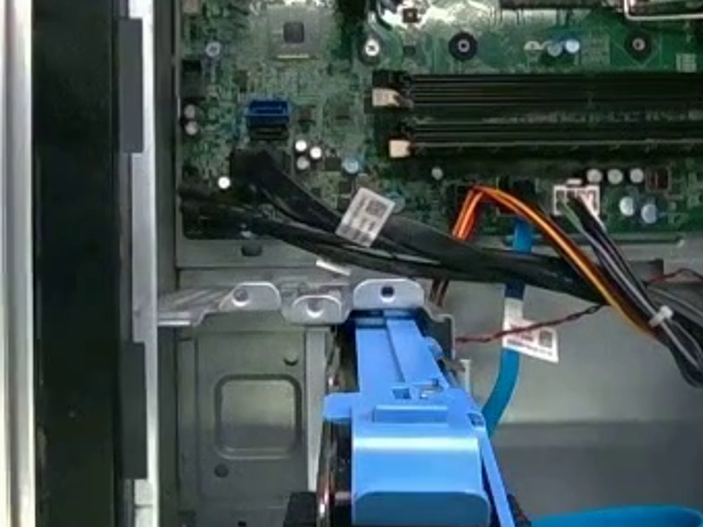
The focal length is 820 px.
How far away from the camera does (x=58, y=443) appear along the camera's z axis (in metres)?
0.187

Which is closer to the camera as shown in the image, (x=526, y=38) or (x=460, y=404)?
(x=460, y=404)

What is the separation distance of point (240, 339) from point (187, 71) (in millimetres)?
117

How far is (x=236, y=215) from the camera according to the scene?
30.5 centimetres

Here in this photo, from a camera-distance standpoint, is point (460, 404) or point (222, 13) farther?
point (222, 13)

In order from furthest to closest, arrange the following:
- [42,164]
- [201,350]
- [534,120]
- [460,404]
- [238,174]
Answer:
[201,350] > [534,120] > [238,174] > [42,164] > [460,404]

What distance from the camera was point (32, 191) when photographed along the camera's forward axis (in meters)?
0.185

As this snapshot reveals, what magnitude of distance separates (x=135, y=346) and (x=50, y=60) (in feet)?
0.225

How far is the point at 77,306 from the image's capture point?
0.187m

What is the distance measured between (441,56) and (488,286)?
0.330ft

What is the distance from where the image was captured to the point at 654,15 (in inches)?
13.43

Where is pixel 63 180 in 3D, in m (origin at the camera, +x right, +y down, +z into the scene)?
(-0.066, -0.019, 0.185)

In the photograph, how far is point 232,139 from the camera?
342 millimetres

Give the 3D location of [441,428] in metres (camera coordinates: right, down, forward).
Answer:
(0.013, 0.024, 0.123)

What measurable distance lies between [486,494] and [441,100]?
0.237 metres

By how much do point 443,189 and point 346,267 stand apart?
0.071 m

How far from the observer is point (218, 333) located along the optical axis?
360mm

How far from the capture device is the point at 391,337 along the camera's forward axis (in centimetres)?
18.2

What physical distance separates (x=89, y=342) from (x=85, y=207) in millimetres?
31

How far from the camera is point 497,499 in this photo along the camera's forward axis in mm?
119

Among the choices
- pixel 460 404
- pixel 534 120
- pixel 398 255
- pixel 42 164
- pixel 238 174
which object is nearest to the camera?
pixel 460 404

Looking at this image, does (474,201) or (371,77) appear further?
(371,77)

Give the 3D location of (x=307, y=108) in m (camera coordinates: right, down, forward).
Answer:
(-0.019, -0.065, 0.343)
